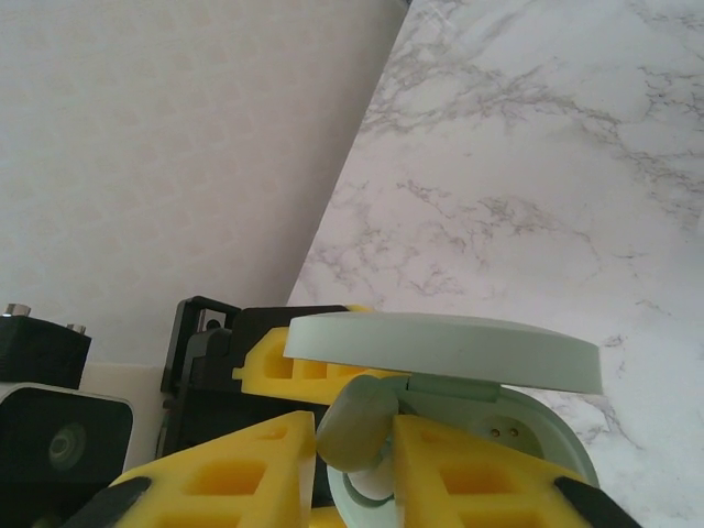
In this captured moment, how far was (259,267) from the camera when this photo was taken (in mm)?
727

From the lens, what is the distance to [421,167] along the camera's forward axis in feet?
1.859

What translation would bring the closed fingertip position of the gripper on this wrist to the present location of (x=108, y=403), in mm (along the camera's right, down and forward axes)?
(-61, -2, 14)

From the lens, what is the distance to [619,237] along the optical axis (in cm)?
36.3

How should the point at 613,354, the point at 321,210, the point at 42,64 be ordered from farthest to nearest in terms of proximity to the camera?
1. the point at 321,210
2. the point at 42,64
3. the point at 613,354

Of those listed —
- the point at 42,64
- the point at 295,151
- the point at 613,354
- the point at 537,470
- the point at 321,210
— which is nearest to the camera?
the point at 537,470

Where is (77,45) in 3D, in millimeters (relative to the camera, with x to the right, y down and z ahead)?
(-323, -261, 506)

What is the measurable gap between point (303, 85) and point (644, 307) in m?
0.574

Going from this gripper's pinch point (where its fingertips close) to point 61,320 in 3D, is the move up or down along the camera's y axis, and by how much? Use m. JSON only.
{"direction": "down", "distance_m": 0.035}

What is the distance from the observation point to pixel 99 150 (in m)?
0.545

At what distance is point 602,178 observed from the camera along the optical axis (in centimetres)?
38.8

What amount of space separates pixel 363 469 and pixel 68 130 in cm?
58.8

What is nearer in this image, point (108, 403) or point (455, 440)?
point (455, 440)

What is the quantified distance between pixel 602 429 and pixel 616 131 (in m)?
0.260

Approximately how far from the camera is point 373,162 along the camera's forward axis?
0.647m

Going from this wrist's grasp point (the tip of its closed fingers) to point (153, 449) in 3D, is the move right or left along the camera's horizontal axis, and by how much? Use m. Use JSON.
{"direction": "left", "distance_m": 0.062}

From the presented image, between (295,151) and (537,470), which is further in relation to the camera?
(295,151)

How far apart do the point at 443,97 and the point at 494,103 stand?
0.289ft

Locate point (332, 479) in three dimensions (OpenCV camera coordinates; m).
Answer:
(-0.005, 0.051, 0.105)

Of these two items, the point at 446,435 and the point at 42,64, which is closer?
the point at 446,435

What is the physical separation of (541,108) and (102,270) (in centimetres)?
57.8

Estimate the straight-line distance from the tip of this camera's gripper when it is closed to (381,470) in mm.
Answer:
10

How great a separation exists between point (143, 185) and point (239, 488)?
1.961 feet

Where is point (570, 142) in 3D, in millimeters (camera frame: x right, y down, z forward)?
(213, -122, 421)

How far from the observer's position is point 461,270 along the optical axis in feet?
1.547

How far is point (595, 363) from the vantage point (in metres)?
0.069

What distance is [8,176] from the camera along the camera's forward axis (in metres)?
0.495
